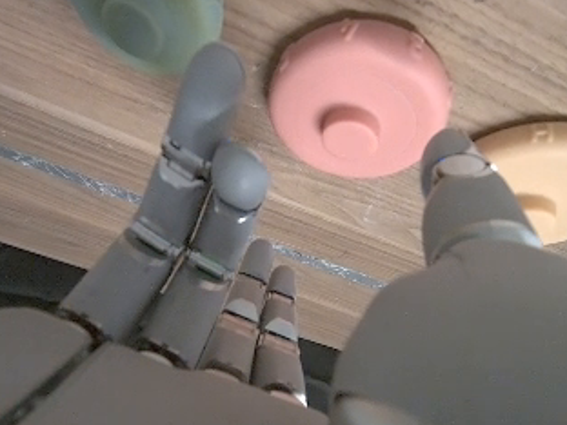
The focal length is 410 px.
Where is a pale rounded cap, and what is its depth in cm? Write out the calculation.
Position in the image: (358, 89)
Opposite edges: (269, 98), (451, 98)
Size in the image = 451 - 269 = 182 px
Actual size ≈ 7.8 cm
Depth = focal length · actual size / size in the image = 410 · 7.8 / 182 = 17.6 cm
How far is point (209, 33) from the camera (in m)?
0.163
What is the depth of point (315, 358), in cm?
64.7
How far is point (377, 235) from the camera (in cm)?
30.7
